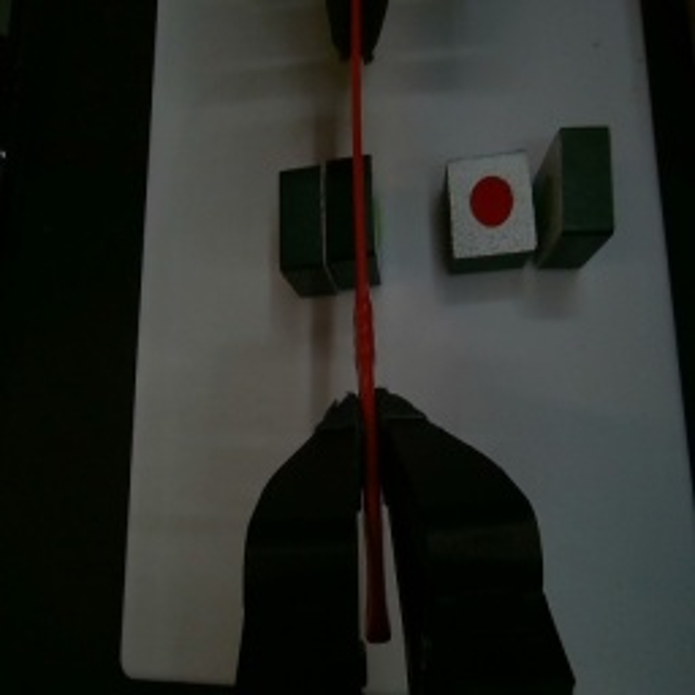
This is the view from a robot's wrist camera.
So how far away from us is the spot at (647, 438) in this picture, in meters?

0.190 m

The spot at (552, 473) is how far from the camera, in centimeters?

19.3 cm

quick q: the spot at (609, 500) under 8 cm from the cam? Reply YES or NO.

NO

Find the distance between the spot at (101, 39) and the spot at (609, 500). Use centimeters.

33.8 cm

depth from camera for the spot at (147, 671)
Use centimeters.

20.7 cm

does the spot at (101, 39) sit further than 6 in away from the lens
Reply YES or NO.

YES

